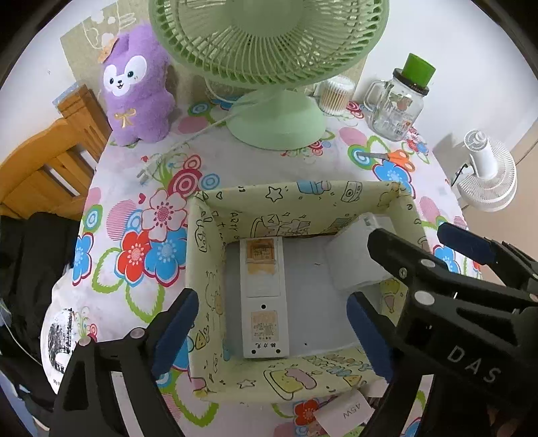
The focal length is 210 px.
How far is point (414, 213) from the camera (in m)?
0.156
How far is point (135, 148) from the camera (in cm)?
29.4
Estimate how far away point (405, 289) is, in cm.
16.4
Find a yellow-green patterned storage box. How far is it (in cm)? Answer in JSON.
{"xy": [356, 192], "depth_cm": 16.2}
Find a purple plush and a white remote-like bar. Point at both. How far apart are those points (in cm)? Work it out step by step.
Purple plush: at (138, 87), depth ≈ 20.4 cm
White remote-like bar: at (265, 296), depth ≈ 18.9 cm
Offset across the image ≈ 34.3 cm
Depth offset = 20.4 - 18.9 = 1.5 cm
Straight-line distance = √(offset across the image² + depth offset²) = √(34.3² + 1.5²) = 34.3 cm
